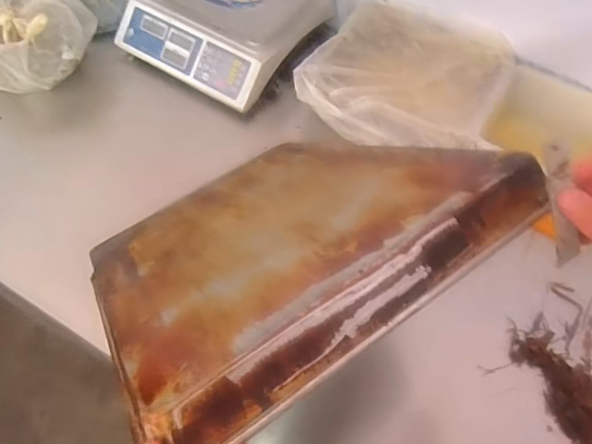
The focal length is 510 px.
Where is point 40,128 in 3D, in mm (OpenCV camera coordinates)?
(-535, -197, 1134)

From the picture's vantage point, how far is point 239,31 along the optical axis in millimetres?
1020

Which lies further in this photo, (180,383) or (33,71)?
(33,71)

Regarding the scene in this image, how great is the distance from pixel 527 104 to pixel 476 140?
265 mm

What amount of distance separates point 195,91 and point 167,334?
2.481 ft

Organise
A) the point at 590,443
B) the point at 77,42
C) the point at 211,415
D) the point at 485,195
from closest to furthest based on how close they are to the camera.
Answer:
the point at 211,415
the point at 485,195
the point at 590,443
the point at 77,42

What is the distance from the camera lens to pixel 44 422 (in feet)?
5.28

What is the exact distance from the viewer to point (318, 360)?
35.4cm

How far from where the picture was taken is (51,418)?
1.62 metres

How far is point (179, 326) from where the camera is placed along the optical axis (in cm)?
41.8

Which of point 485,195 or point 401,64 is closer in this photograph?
point 485,195

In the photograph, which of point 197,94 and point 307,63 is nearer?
point 307,63

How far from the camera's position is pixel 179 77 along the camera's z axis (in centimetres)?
106.3

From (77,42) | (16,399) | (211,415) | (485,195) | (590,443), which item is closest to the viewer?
(211,415)

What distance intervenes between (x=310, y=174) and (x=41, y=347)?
1.38 meters

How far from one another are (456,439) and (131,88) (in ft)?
3.22

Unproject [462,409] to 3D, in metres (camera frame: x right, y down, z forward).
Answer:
(0.324, 0.365, 0.972)

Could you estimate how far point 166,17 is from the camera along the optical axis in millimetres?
1076

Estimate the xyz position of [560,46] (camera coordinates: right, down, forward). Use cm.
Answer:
(50.3, -33.4, 93.8)

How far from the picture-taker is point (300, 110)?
104.5 cm

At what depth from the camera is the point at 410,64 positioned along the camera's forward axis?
3.404 ft

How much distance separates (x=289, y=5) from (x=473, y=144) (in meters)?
0.47

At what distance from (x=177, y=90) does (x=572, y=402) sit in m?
0.92
